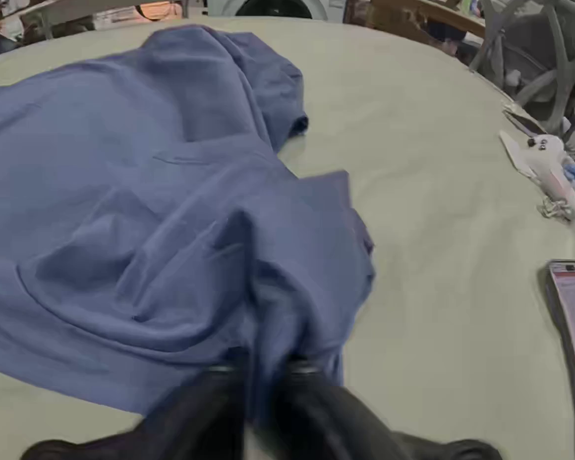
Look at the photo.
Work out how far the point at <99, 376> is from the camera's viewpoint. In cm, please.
9.1 centimetres.
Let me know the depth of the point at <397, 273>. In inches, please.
6.1 inches.
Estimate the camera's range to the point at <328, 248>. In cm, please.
12.6 centimetres.
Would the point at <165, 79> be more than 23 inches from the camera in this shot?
Nope.
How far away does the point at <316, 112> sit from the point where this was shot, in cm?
26.1 centimetres.
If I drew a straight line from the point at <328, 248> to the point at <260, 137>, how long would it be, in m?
0.122 metres.
